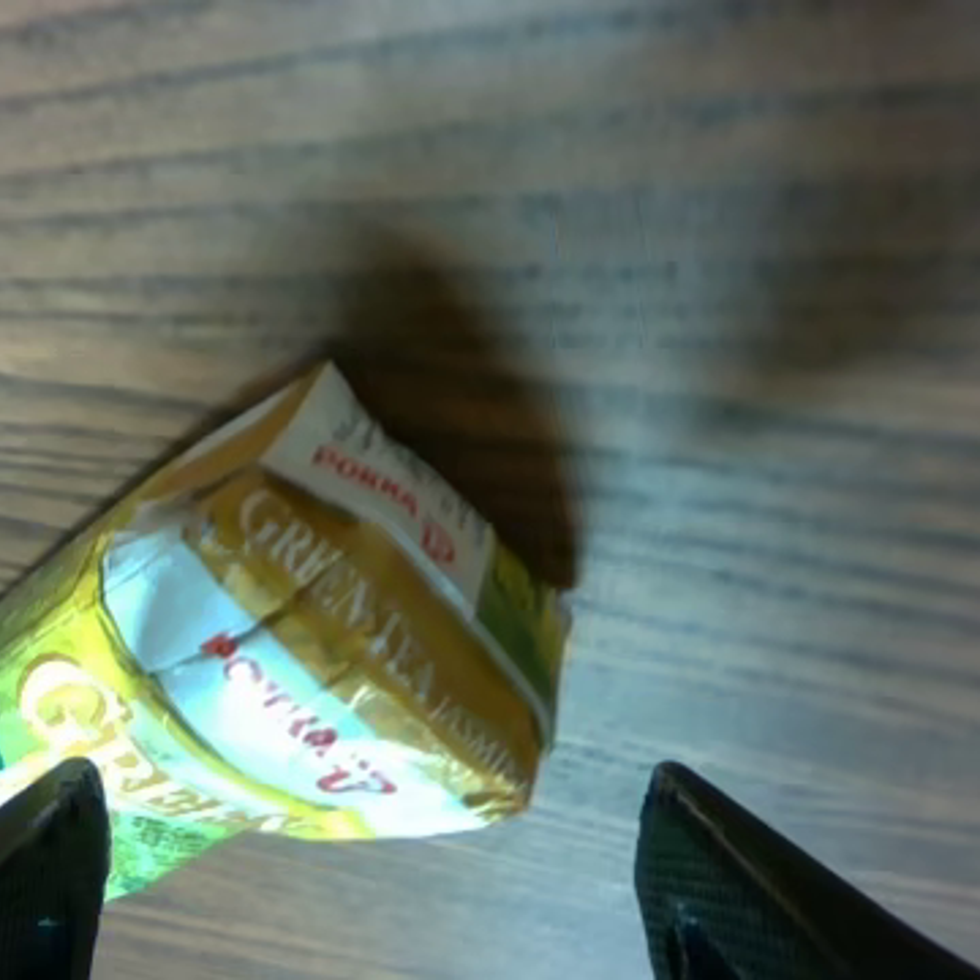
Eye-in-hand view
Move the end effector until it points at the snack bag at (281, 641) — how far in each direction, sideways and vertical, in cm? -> Left by 0.9cm, then up by 1.7cm
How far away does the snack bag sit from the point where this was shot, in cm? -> 9.4cm
